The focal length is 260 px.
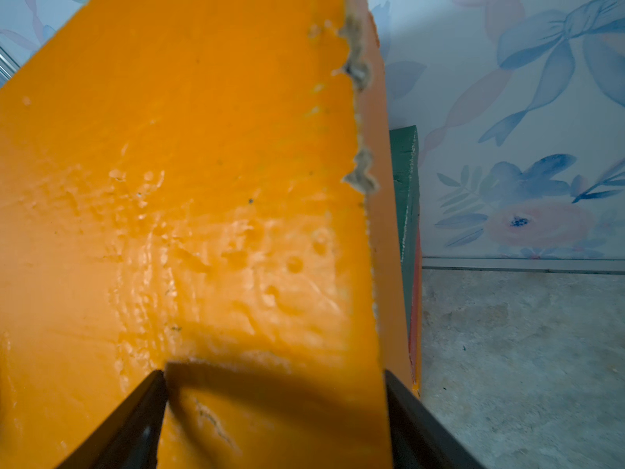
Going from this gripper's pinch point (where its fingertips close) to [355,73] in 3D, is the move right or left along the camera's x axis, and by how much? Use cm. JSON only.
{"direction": "right", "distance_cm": 2.2}

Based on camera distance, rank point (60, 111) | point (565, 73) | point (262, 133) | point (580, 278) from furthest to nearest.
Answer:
point (580, 278) > point (565, 73) > point (60, 111) > point (262, 133)

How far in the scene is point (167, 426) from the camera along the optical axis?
9.1cm

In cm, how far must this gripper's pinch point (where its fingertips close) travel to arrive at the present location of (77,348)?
9.5

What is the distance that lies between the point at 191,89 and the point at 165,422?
0.352 ft

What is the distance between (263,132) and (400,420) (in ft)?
0.28

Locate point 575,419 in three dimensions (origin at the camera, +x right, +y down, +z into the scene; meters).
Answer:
(0.369, 0.246, 0.434)

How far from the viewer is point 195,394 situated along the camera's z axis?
8.3cm

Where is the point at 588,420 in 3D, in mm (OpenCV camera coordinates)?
(382, 243, 431)

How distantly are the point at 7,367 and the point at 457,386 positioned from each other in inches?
23.04

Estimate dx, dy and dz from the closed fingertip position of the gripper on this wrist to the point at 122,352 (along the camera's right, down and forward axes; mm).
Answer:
(-63, -7, 1)

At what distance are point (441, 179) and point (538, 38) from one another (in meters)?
0.20

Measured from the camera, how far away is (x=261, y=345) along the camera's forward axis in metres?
0.08

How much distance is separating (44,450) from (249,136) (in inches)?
8.04

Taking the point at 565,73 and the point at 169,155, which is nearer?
the point at 169,155

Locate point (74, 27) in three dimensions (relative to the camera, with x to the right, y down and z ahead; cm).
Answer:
(-8.6, -7.0, 8.4)

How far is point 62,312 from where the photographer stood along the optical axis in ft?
0.36

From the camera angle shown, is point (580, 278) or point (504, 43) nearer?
point (504, 43)

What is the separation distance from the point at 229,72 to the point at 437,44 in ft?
1.32

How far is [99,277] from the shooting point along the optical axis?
0.10 m

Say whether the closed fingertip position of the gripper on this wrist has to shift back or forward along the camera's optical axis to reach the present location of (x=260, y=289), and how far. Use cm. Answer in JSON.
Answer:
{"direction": "back", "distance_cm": 2.1}

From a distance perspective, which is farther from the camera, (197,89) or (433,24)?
(433,24)

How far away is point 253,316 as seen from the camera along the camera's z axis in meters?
0.08

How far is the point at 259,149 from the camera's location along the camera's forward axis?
67mm

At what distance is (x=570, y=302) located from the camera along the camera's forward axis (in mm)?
527

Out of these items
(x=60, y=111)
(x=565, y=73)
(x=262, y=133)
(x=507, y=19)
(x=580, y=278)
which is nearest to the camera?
(x=262, y=133)

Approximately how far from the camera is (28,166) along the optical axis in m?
0.11
